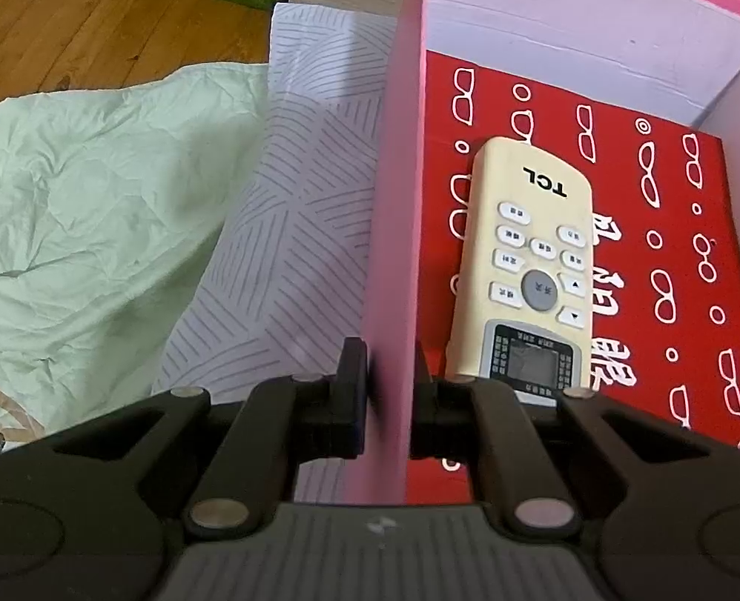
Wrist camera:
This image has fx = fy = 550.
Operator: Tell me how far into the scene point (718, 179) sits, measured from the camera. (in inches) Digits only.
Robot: 10.2
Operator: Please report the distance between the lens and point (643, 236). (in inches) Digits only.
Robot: 9.3
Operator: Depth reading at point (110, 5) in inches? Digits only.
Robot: 28.4
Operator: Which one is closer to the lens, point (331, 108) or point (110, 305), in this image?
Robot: point (331, 108)
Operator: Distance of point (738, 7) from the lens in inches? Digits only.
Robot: 8.0
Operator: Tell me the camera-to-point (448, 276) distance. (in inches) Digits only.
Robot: 8.0
